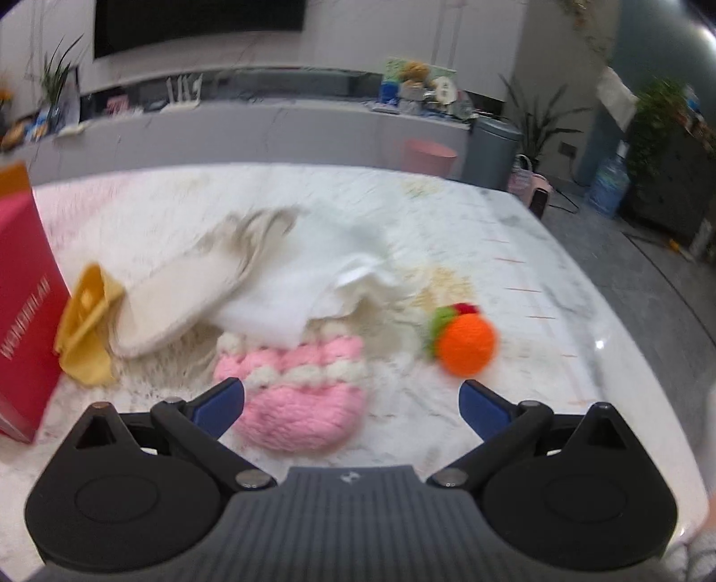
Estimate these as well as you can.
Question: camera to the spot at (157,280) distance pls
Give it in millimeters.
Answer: 244

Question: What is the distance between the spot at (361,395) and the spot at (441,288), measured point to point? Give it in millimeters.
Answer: 145

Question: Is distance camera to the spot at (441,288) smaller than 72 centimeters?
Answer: Yep

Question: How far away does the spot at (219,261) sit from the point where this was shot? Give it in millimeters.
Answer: 255

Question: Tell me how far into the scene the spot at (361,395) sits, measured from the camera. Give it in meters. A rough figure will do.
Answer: 0.19

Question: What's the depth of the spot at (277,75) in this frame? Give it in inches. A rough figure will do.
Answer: 57

